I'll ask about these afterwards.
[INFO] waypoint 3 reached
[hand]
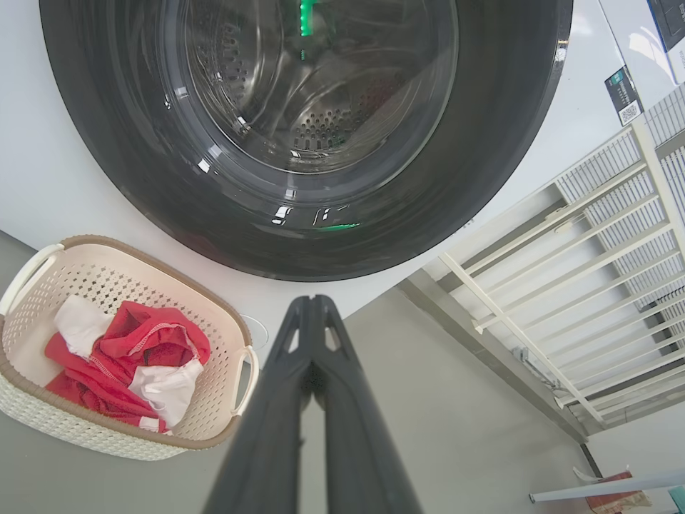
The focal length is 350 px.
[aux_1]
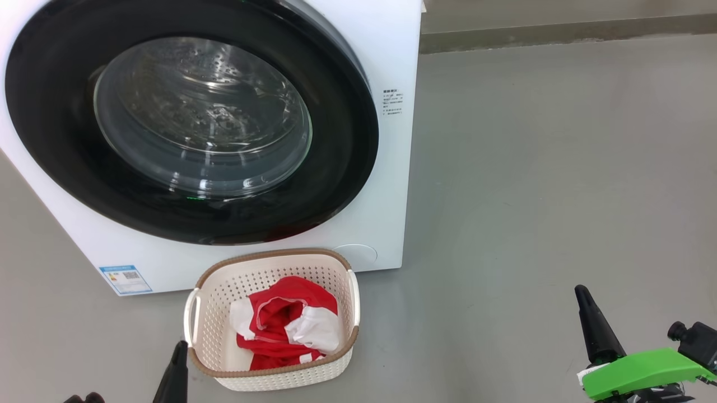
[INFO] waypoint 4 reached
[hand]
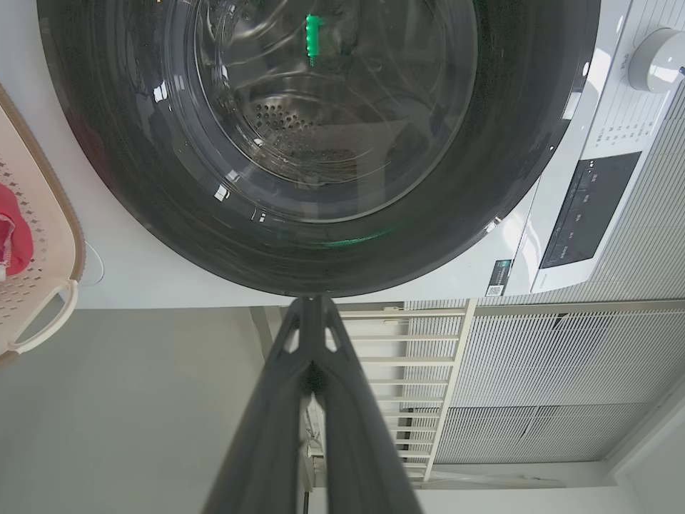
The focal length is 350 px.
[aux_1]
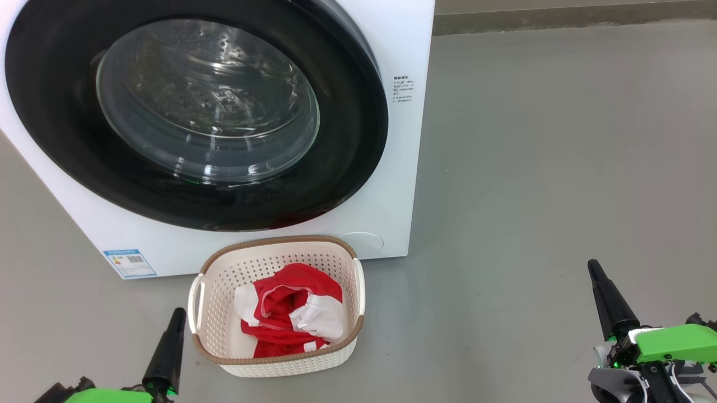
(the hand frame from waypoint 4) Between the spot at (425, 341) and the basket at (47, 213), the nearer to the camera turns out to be the basket at (47, 213).
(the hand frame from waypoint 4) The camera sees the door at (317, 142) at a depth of 0.431 meters.
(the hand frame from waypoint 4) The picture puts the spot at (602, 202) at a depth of 0.459 meters.
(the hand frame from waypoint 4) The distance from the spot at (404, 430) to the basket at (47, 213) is 2.695 meters.
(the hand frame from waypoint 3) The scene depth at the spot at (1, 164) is 0.403 meters.
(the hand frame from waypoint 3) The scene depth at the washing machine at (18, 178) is 0.416 meters.
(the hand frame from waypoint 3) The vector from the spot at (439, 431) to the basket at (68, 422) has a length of 1.111 meters.
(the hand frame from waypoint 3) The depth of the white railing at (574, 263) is 1.913 meters.
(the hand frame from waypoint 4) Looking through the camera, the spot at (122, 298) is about 0.530 meters away.
